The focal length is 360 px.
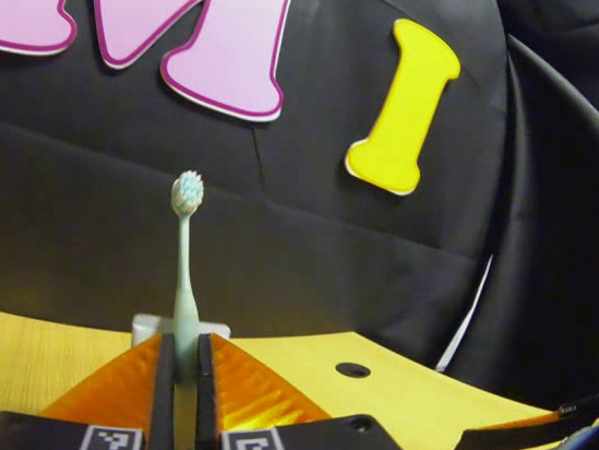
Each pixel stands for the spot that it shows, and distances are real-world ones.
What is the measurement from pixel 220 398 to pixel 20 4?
37.7 cm

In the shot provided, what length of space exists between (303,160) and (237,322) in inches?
10.13

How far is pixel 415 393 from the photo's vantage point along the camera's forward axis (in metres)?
0.40

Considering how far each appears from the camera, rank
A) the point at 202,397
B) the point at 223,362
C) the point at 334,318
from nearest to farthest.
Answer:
the point at 202,397 < the point at 223,362 < the point at 334,318

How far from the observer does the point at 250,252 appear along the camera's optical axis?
425 millimetres

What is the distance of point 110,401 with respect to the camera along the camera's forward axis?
0.08m

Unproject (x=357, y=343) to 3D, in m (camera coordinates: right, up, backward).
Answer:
(0.106, -0.218, -0.546)

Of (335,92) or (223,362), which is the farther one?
(335,92)

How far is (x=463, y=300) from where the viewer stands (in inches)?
29.84

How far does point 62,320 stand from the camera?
0.33m

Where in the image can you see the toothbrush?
(186, 261)

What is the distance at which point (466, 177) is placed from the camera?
636 millimetres

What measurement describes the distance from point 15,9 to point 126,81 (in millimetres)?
146

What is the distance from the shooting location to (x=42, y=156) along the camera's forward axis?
0.842 ft

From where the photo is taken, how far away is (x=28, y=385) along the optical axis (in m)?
0.21

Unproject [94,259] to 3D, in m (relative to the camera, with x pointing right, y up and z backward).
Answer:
(-0.213, -0.047, -0.324)

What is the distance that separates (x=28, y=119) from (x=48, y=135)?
27 mm

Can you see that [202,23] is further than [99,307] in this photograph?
No
